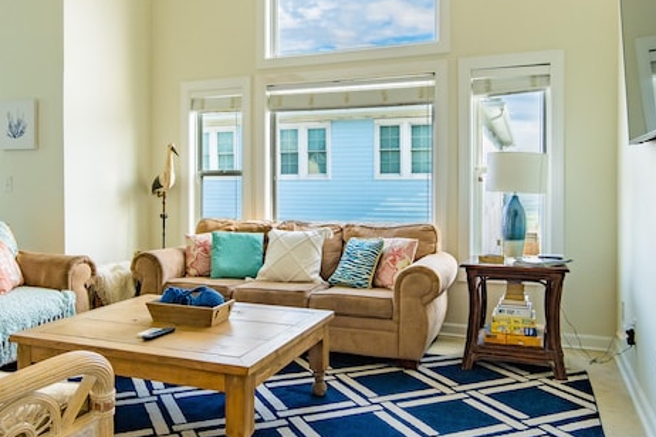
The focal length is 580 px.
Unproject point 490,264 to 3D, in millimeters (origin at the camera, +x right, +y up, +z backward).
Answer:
(989, -279, -3593)

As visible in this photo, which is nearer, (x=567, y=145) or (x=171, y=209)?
(x=567, y=145)

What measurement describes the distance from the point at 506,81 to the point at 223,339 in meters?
2.87

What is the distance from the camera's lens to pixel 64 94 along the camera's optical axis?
14.3 ft

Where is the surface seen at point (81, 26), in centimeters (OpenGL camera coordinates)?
(-199, 155, -449)

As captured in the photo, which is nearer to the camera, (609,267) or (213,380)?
(213,380)

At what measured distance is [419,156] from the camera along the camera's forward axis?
454 centimetres

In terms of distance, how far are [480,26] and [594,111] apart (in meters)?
1.00

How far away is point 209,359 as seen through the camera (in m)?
2.26

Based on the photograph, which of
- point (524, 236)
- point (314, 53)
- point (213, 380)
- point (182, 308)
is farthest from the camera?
point (314, 53)

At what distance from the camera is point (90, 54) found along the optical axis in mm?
4599

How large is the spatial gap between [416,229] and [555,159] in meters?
1.07

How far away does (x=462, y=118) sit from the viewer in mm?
4322

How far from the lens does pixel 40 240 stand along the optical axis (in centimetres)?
447

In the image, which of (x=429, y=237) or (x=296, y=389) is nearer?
(x=296, y=389)

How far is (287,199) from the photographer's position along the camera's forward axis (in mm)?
4989

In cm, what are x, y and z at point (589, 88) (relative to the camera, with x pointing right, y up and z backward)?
(179, 89, -400)

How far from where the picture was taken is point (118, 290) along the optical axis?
4299 mm

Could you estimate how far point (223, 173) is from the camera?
5127 mm

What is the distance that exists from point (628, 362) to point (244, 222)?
2841mm

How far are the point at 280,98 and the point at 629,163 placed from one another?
8.82ft

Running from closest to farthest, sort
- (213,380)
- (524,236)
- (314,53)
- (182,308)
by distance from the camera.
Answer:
(213,380) → (182,308) → (524,236) → (314,53)

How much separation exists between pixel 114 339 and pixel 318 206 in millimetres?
2625
